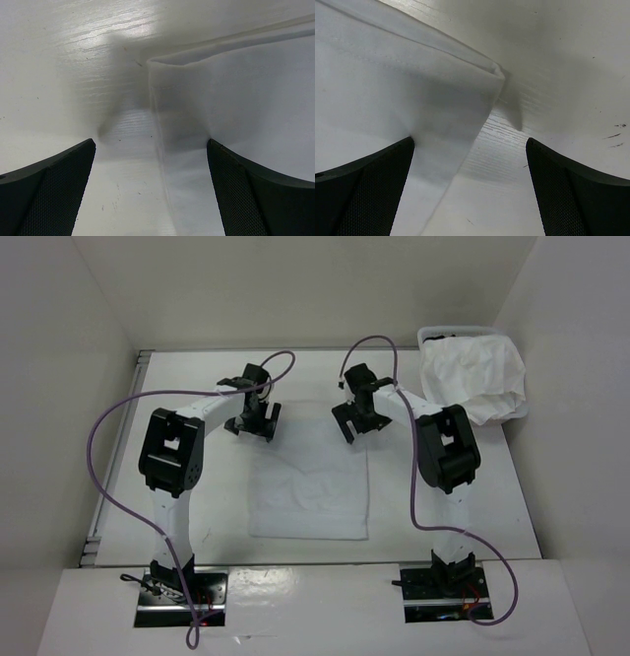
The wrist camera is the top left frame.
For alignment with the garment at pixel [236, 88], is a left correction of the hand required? No
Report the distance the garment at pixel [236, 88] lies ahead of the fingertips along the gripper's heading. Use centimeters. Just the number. 1.5
